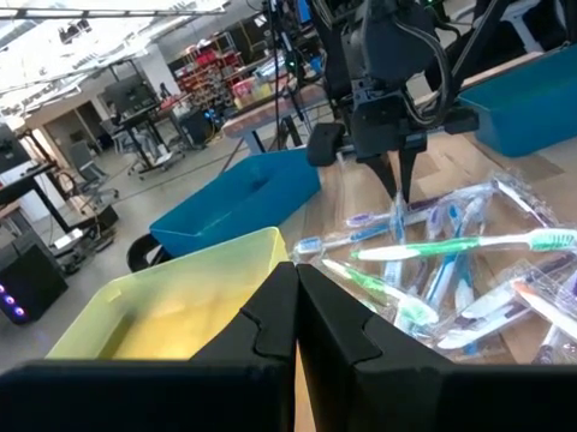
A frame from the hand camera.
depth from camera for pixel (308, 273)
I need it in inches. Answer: It's about 4 in away.
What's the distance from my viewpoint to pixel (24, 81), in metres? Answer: Its depth is about 4.57 m.
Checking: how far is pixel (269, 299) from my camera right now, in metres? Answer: Around 0.08 m.
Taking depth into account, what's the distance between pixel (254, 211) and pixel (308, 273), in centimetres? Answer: Straight line: 49 cm.
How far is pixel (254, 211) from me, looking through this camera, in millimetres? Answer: Maybe 582 mm.
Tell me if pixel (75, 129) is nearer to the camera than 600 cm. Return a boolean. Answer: True
